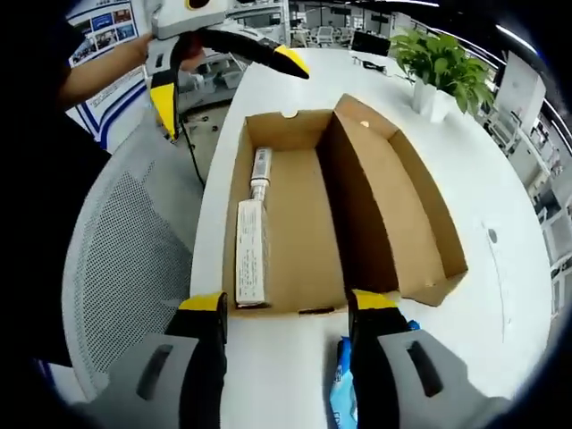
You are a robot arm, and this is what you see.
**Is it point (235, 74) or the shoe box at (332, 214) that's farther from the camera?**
It's point (235, 74).

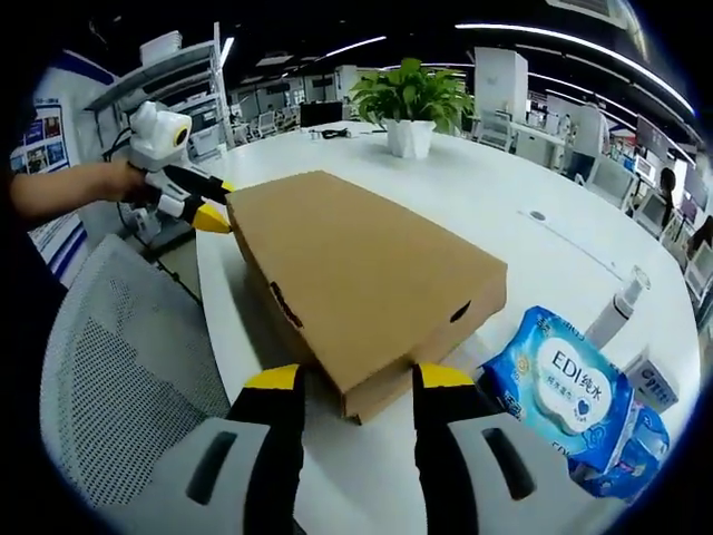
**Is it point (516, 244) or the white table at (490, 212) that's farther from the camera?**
It's the white table at (490, 212).

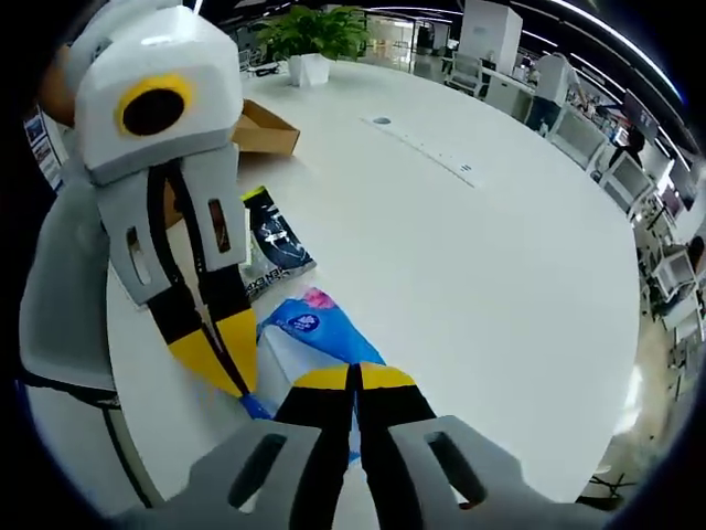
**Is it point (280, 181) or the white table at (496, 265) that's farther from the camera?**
It's point (280, 181).

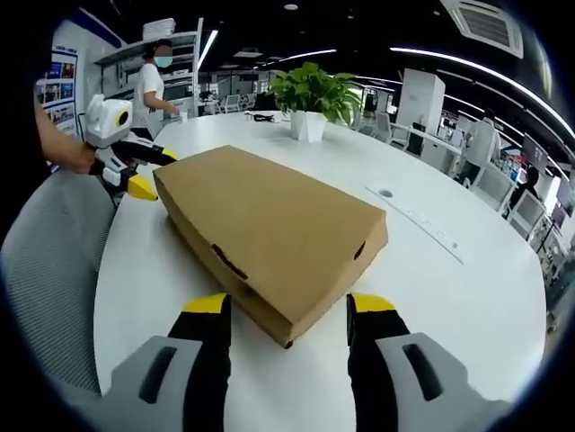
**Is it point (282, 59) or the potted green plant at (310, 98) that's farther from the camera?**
It's point (282, 59).

